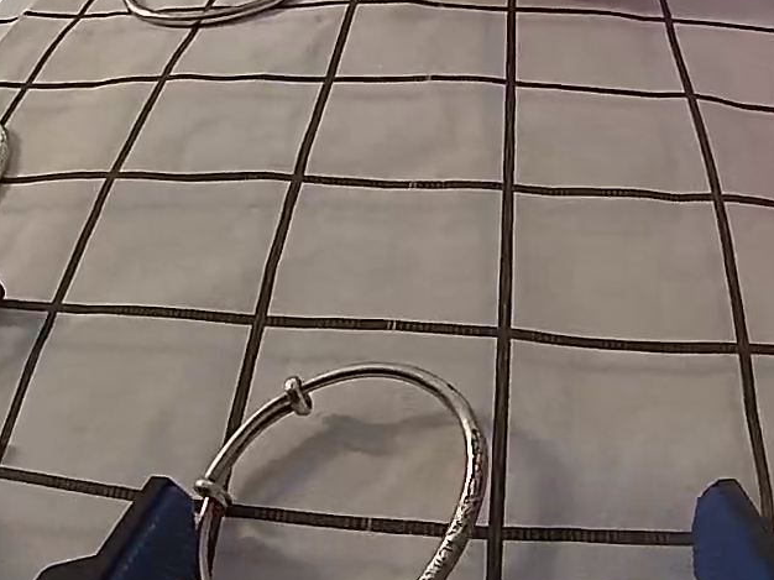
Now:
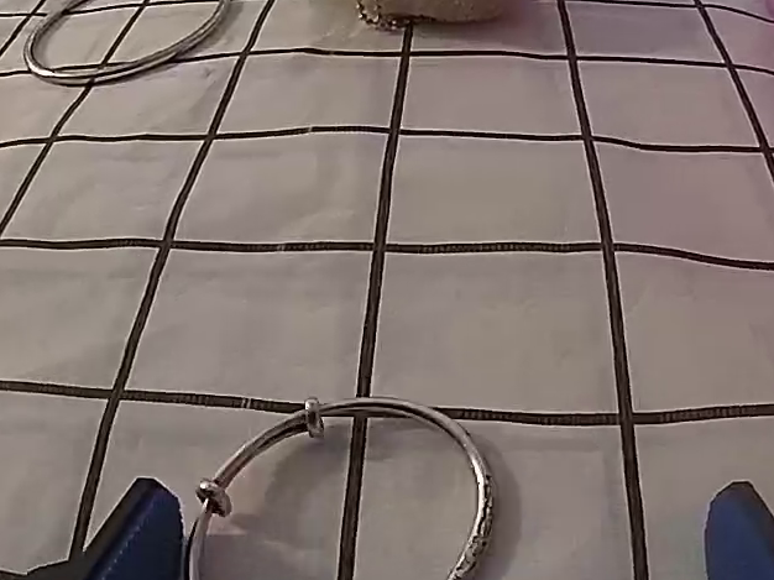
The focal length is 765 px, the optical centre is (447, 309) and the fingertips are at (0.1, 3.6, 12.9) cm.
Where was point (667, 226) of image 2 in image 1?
[767, 180]
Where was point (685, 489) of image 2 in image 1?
out of view
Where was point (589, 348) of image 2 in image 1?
[705, 285]
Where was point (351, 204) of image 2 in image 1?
[477, 147]
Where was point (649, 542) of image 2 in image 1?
[769, 460]
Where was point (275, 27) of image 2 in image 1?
out of view
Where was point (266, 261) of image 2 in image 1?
[399, 197]
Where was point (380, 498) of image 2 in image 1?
[525, 414]
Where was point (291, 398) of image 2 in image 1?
[437, 320]
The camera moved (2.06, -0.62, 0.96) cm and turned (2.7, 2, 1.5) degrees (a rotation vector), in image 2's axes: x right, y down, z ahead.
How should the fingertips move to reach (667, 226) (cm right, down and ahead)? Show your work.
In image 1: (767, 180)
Lens distortion: too large to triangulate
Depth by eye ≈ 16.1 cm
Right of the camera ≈ 4.8 cm
Down from the camera ≈ -1.8 cm
From the fingertips = (right, down, depth) - fingertips = (4.8, -1.8, 16.1) - (0.1, 3.6, 12.9) = (4.7, -5.4, 3.2) cm
Between the fingers? no
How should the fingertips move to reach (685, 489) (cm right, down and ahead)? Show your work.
In image 1: out of view, so can't triangulate
Depth by eye ≈ 12.2 cm
Right of the camera ≈ 4.0 cm
Down from the camera ≈ 3.0 cm
From the fingertips = (right, down, depth) - fingertips = (4.0, 3.0, 12.2) - (0.1, 3.6, 12.9) = (3.9, -0.6, -0.7) cm
Between the fingers? maybe
